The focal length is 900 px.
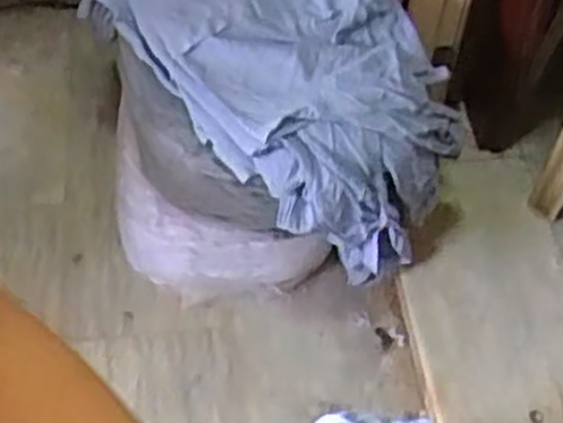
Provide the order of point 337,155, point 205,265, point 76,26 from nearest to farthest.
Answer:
point 337,155 < point 205,265 < point 76,26

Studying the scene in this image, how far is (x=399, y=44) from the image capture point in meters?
1.484

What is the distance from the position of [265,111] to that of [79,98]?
0.592 meters

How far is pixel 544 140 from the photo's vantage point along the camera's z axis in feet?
5.980

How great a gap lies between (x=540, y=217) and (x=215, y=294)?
0.613 metres

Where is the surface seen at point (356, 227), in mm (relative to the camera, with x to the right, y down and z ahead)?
(113, 23, 1381)

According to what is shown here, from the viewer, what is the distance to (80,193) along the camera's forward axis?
1.805 m

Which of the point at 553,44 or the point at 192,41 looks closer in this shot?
the point at 192,41

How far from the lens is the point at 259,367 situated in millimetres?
1449

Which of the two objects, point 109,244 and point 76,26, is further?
point 76,26

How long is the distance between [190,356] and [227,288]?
195 mm

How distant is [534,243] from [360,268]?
0.366 meters

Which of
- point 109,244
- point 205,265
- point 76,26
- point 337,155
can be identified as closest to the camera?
point 337,155

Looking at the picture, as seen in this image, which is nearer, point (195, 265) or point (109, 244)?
point (195, 265)

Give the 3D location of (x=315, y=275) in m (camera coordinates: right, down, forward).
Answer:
(0.060, 0.113, 1.632)

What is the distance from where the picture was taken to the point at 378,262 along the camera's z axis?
1456mm

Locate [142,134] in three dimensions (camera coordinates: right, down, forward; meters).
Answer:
(-0.225, -0.124, 1.441)

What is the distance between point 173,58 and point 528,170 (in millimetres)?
740

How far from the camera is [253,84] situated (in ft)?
4.535

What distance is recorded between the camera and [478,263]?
1.609 m

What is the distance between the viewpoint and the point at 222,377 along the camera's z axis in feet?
4.578

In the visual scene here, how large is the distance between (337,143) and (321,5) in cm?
26.8

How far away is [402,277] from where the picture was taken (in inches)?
61.41
